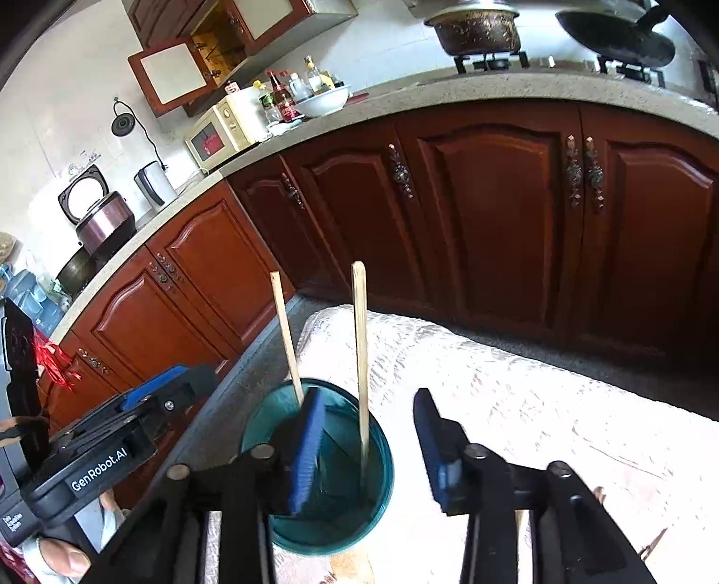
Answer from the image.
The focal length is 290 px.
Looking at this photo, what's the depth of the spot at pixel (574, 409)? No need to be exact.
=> approximately 18 cm
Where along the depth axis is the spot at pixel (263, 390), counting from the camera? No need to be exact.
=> approximately 115 cm
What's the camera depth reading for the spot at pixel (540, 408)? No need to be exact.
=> approximately 20 cm
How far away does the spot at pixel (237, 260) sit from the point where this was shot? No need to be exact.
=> approximately 117 cm
